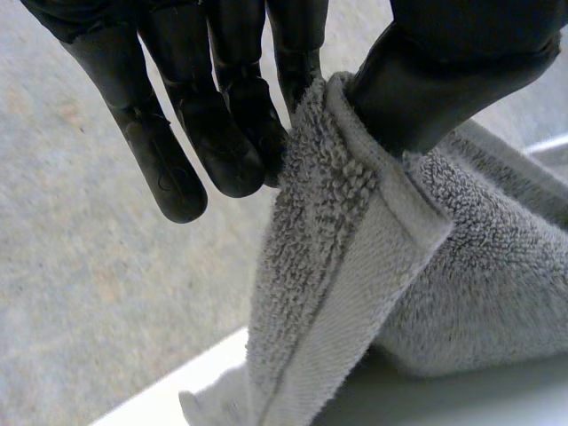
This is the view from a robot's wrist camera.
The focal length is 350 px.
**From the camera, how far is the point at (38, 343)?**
45.1cm

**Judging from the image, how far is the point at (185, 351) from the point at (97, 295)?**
14.8cm

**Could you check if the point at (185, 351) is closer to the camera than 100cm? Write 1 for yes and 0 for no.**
1

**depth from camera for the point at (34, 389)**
44.3cm

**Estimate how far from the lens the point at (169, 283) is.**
51.9cm

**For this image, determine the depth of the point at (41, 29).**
50.0cm

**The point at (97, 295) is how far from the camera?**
48.3cm

